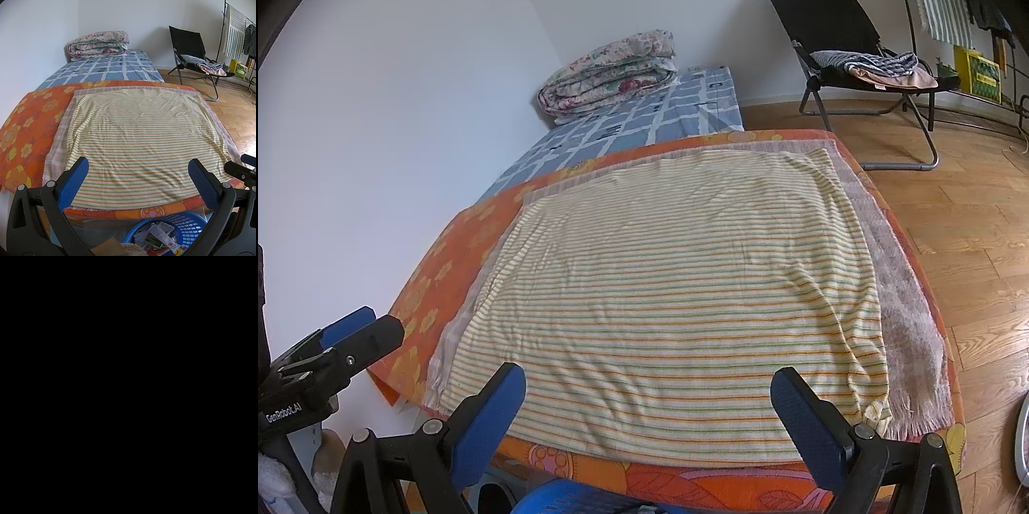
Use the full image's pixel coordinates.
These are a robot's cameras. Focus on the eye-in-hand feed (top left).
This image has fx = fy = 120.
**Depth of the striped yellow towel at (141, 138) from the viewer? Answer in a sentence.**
It's 35.7 cm away.

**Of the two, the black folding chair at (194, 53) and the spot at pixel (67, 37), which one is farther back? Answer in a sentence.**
The black folding chair at (194, 53) lies farther out.

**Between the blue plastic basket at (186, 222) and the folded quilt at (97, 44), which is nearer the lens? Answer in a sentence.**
The blue plastic basket is closer.

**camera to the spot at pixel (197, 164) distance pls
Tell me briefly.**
Somewhere near 9.1 cm.

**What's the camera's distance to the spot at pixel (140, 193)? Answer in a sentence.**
It's about 24.8 cm away.

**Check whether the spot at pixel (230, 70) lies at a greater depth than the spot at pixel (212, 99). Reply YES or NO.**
YES.

